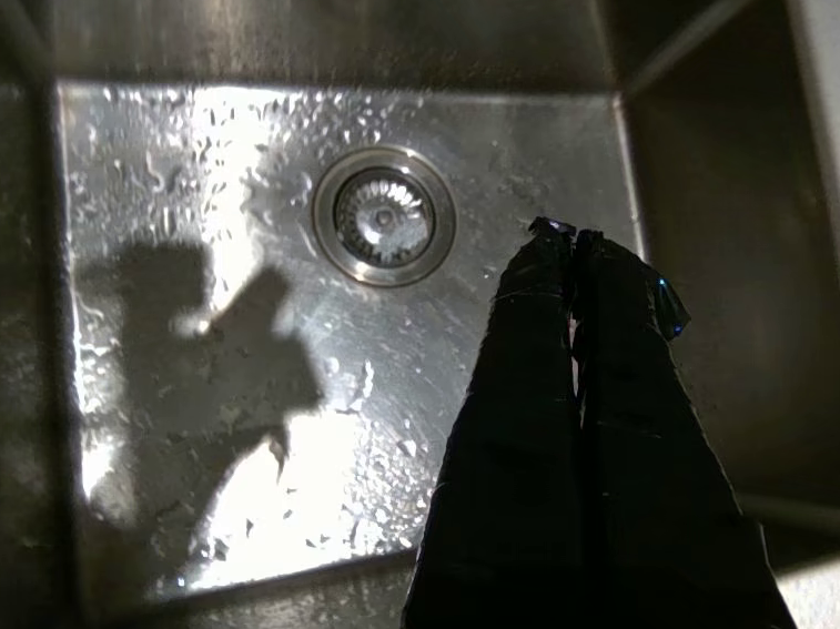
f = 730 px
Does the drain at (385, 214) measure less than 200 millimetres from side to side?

yes

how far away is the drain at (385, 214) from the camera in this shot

0.582 metres

